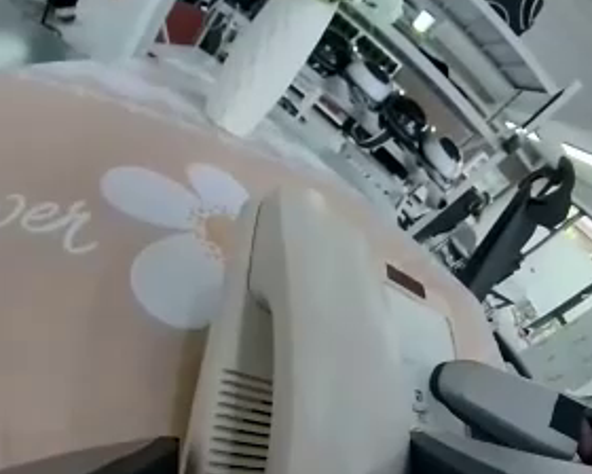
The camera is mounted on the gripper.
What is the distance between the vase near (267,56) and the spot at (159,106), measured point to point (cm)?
12 centimeters
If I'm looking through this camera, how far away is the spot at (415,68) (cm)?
160 centimeters
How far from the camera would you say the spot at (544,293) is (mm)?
3617 millimeters
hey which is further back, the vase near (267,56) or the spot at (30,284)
the vase near (267,56)
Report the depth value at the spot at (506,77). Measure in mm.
1776 millimeters
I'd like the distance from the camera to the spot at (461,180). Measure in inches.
66 inches
